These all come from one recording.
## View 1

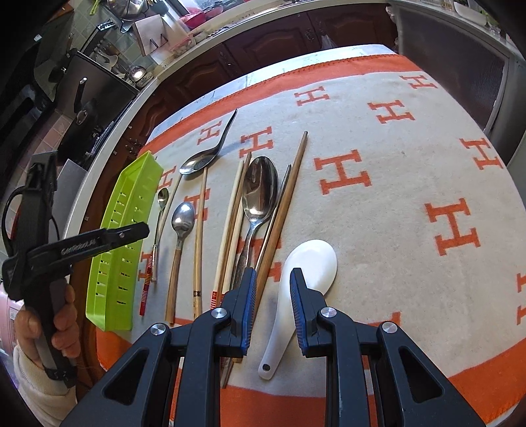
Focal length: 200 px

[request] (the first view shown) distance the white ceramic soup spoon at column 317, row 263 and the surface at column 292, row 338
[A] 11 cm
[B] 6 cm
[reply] B
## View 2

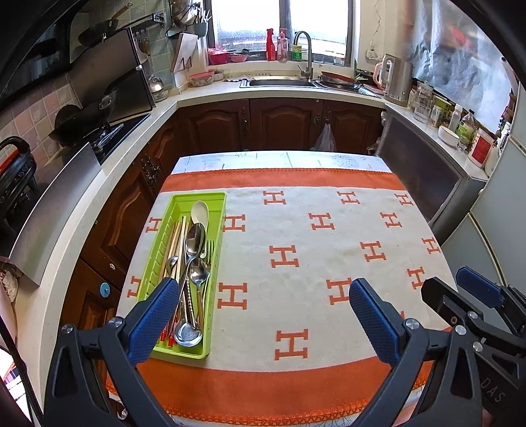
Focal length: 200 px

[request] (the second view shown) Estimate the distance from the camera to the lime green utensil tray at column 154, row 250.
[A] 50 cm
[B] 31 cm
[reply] B
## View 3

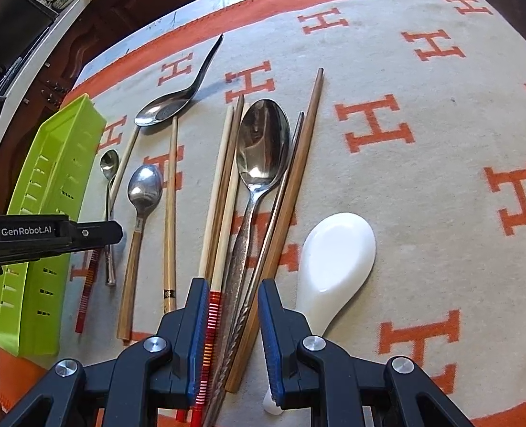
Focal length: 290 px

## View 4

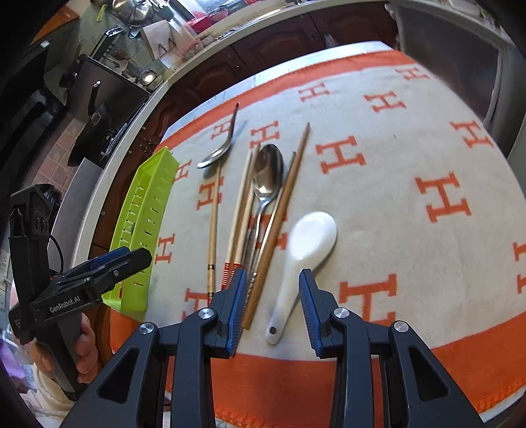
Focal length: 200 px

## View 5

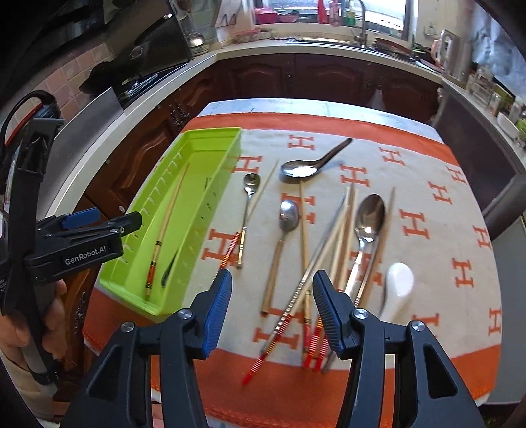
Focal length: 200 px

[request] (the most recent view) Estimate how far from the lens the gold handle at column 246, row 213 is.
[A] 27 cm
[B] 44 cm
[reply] A
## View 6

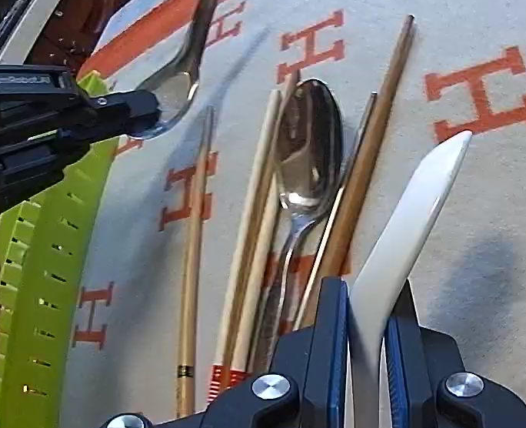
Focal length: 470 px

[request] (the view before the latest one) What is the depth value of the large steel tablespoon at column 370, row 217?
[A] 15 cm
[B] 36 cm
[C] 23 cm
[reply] C
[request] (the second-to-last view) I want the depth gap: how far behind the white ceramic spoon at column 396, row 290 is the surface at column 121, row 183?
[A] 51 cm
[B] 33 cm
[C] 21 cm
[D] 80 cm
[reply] C
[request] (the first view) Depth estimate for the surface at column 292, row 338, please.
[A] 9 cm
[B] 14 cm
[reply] B
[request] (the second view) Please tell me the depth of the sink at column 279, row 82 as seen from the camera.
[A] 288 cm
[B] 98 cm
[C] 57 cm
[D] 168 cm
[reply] B
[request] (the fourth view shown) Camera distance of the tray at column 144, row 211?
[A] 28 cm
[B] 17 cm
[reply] A
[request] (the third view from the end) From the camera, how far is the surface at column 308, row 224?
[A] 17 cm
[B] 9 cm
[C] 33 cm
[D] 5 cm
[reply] A
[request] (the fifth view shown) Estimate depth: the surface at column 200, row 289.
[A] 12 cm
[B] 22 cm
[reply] B
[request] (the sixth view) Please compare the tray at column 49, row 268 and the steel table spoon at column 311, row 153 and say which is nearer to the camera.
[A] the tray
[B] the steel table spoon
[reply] B
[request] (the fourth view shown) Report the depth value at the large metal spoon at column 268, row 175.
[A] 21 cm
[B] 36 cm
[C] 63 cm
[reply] A
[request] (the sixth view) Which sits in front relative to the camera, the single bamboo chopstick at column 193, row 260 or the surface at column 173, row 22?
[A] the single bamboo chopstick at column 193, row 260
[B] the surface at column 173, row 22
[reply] A
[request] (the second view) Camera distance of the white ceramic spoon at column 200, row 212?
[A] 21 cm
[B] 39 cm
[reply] B
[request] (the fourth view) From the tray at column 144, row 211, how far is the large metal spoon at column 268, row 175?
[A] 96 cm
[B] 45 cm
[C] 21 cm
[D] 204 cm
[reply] C
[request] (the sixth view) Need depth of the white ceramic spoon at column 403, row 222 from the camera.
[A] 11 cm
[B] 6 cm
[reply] A
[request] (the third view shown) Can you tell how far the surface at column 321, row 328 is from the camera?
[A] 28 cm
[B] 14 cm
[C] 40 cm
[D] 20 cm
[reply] B
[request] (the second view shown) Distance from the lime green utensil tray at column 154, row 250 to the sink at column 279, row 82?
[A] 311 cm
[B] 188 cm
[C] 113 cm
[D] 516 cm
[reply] C
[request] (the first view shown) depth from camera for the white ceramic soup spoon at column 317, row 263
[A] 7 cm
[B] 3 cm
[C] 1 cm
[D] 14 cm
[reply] D
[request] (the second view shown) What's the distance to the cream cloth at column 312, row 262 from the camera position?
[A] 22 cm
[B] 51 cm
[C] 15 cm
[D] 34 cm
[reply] D
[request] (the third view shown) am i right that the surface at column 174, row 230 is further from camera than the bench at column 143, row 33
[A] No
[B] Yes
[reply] A
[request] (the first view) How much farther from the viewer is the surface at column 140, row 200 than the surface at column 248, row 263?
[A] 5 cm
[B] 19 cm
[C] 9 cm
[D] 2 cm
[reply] C
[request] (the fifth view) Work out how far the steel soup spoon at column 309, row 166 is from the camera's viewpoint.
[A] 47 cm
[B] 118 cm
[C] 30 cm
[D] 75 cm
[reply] C
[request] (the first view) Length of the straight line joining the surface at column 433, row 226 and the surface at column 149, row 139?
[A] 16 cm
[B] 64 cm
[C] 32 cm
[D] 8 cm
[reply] B
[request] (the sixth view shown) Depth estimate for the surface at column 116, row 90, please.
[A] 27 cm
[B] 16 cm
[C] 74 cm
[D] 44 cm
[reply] D
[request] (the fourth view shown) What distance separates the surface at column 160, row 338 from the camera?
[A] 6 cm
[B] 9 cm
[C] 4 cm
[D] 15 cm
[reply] A
